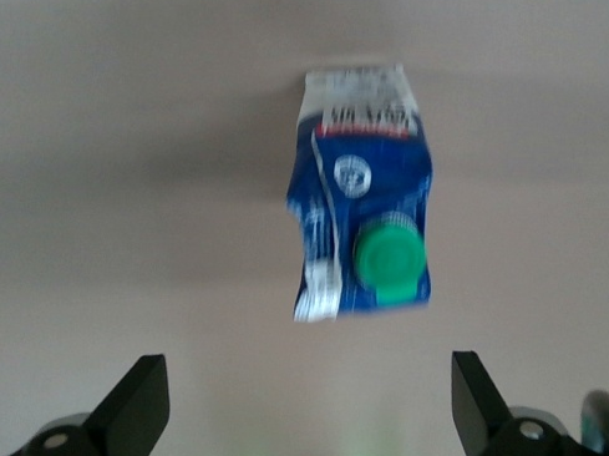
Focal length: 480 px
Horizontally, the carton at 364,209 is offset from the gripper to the right.
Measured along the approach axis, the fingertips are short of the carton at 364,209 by 4.9 cm.
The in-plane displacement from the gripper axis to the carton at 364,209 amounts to 2.1 cm to the right and 4.4 cm up.
